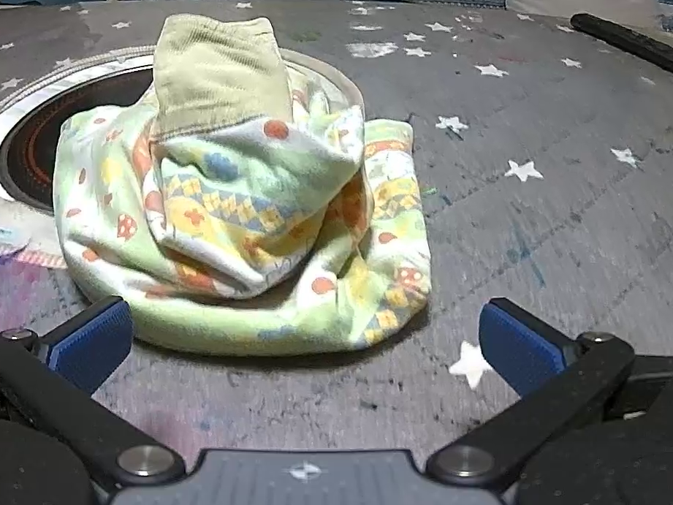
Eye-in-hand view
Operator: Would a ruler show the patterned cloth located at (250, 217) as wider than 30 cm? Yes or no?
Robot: no
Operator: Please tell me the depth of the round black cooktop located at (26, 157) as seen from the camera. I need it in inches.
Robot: around 13.7 in
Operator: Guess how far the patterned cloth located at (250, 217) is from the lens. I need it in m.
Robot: around 0.193 m
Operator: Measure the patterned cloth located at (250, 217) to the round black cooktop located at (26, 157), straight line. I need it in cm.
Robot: around 23.6 cm
